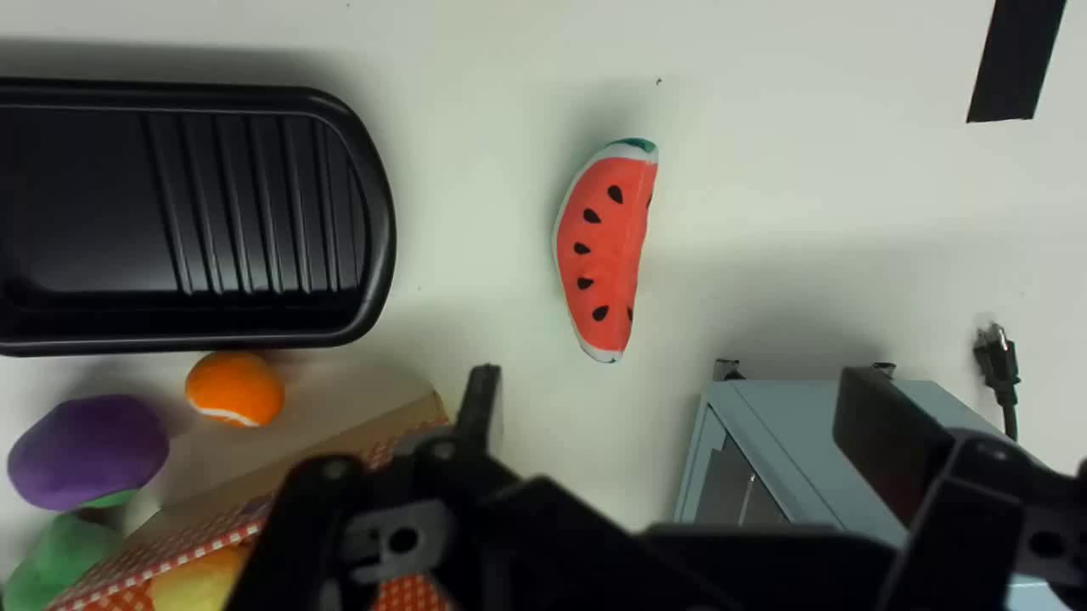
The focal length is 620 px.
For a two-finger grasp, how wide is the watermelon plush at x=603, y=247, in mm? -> My estimate is 55 millimetres.
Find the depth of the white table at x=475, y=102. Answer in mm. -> The camera is 368 millimetres from the white table at x=475, y=102.
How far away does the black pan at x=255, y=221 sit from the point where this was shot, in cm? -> Estimated at 37.3 centimetres.
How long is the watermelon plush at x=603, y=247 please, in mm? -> It's 129 millimetres long.
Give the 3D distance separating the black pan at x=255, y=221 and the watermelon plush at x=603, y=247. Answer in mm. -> That's roughly 209 millimetres.
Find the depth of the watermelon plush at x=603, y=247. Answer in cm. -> Looks like 37.3 centimetres.
